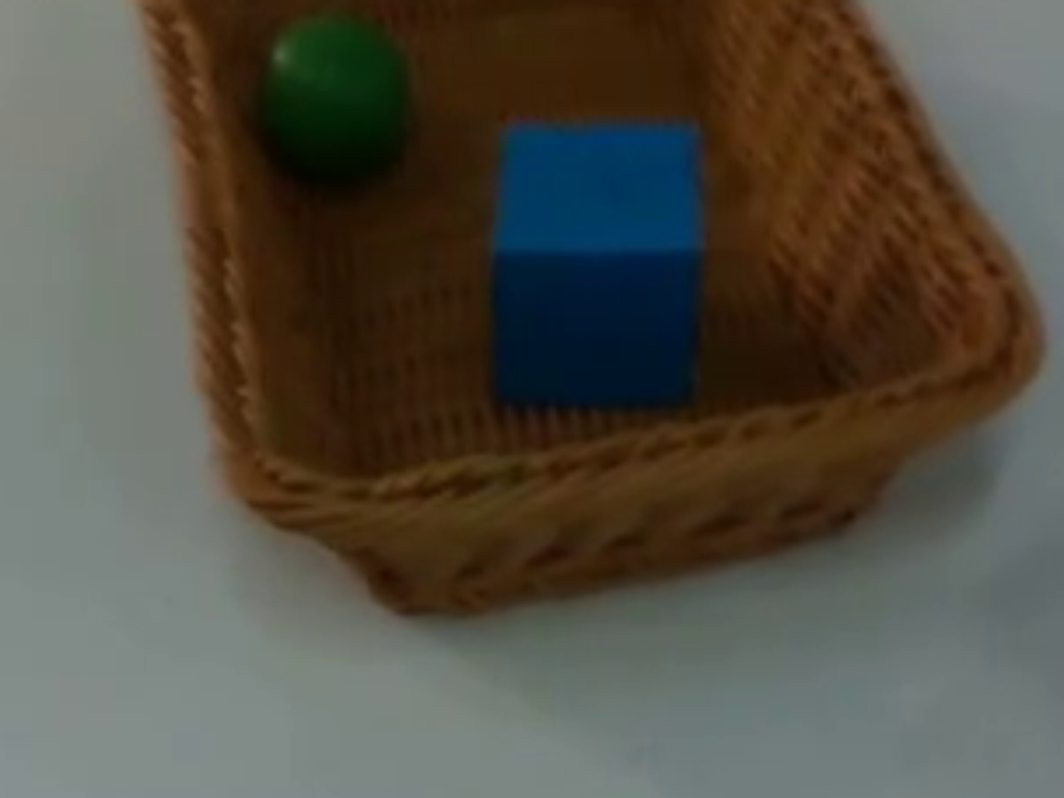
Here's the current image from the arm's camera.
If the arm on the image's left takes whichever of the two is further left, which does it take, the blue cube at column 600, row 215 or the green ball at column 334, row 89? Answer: the green ball
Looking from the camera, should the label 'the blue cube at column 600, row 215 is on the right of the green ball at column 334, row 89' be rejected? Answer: no
